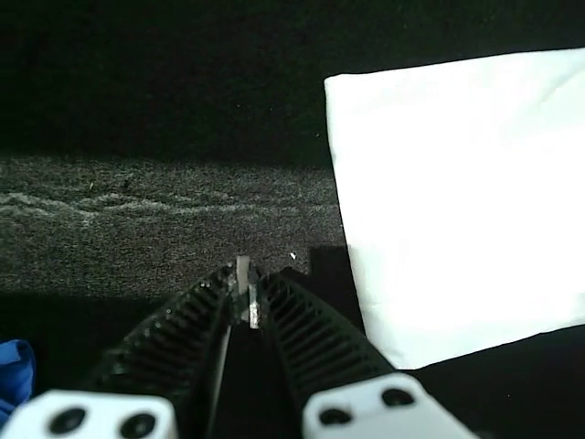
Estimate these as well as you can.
Input: Estimate depth: the surface at (547, 301).
Output: 22.2 centimeters
Input: Tell me the distance between the surface at (448, 45) and the surface at (547, 301).
Output: 14.4 centimeters
Input: distance from camera to the surface at (569, 411)?
Output: 24.7 centimeters
Input: How far from the camera would you say the surface at (568, 187) is?
Output: 20.2 centimeters
